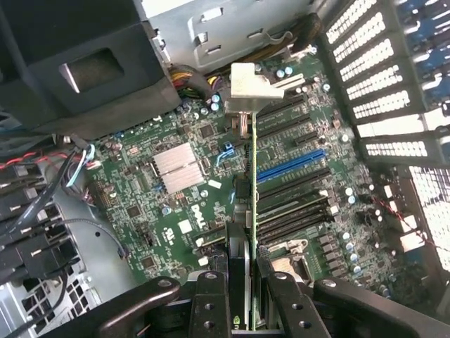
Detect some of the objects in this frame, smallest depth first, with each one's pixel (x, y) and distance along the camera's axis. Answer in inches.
black cable: [38, 204], 7.6 in
light blue cable: [90, 156], 8.0 in
multicolored wire bundle: [188, 82], 8.9 in
multicolored wire bundle: [309, 27], 9.0 in
red cable: [15, 160], 9.1 in
black cable: [35, 321], 9.2 in
multicolored wire bundle: [216, 82], 10.4 in
black cable: [123, 252], 10.9 in
black cable: [74, 190], 11.5 in
silver heatsink: [178, 167], 11.5 in
green computer motherboard: [162, 232], 11.9 in

